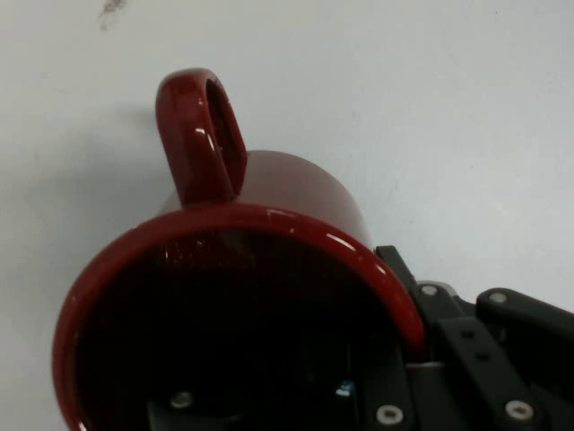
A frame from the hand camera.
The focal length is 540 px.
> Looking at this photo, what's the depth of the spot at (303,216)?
12.4 cm
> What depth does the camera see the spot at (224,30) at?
23.4 cm
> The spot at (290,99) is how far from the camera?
23.6 cm
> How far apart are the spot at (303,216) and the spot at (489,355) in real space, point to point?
4.8 cm
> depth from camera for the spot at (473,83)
23.8 cm
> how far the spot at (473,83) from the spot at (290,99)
8.0 cm
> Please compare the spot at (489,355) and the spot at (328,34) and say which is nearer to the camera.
the spot at (489,355)
